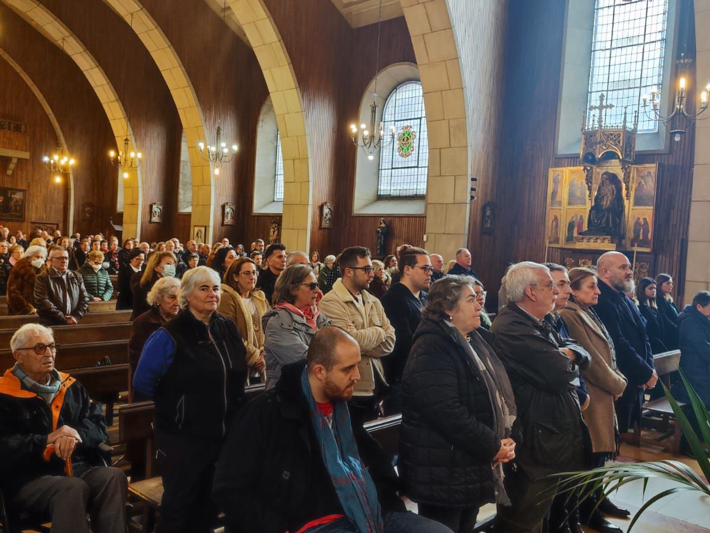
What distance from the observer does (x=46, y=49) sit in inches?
699

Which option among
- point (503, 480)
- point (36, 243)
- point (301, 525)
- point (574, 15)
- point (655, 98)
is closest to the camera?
point (301, 525)

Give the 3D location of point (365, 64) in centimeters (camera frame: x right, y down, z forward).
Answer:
(23, -474, 1477)

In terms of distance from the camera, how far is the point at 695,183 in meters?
8.93

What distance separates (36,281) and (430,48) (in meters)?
7.61

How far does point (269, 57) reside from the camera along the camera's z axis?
1306 cm

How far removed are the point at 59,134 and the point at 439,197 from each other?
12.8 meters

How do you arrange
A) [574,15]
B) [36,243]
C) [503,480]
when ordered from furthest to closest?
[574,15] > [36,243] > [503,480]

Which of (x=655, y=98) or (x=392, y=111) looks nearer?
(x=655, y=98)

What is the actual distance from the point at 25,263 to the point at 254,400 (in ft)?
15.6

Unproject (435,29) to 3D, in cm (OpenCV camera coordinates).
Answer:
(131, -388, 1038)

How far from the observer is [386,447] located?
326 centimetres

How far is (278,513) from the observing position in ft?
6.46

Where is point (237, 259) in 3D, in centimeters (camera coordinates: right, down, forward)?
(-73, -5, 385)

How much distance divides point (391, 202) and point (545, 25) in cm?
500

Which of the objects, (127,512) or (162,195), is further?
(162,195)

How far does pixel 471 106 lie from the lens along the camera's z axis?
36.5 feet

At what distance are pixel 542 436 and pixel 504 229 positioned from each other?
32.3ft

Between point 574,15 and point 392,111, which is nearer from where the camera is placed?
point 574,15

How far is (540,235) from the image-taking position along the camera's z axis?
12.1m

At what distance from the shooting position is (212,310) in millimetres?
2772

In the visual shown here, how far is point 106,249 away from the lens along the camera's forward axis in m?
12.7

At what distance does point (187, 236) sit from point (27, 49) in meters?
7.01
